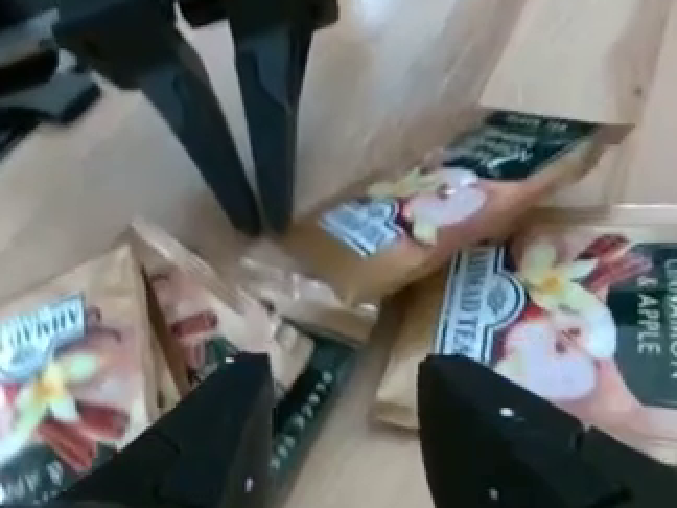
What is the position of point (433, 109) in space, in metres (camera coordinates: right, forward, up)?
(0.029, 0.218, 0.046)

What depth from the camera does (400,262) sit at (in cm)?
15.6

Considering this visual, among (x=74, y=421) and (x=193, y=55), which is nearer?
(x=74, y=421)

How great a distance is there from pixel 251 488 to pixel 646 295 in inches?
4.08

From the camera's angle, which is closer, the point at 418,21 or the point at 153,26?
the point at 153,26

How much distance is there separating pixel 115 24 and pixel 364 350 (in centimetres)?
10.6

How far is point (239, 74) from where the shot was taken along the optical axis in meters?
0.18

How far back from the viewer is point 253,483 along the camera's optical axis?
0.273 ft

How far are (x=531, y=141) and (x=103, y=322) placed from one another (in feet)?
0.36

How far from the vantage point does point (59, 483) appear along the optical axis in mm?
131

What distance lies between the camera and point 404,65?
0.24 meters

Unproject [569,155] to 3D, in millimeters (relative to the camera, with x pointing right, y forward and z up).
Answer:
(52, 160, 23)

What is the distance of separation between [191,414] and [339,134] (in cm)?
15.5

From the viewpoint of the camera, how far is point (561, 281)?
15.6cm

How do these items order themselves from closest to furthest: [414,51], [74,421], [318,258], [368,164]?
[74,421] < [318,258] < [368,164] < [414,51]

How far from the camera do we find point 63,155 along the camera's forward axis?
0.842 ft

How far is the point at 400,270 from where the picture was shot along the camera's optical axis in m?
0.15

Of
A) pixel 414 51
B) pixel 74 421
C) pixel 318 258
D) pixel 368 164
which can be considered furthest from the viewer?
pixel 414 51

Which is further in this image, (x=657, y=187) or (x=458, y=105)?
(x=458, y=105)

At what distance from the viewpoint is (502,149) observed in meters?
0.17

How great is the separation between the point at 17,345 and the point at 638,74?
0.608 feet

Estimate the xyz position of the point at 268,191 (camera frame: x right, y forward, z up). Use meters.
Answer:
(-0.020, 0.187, 0.017)
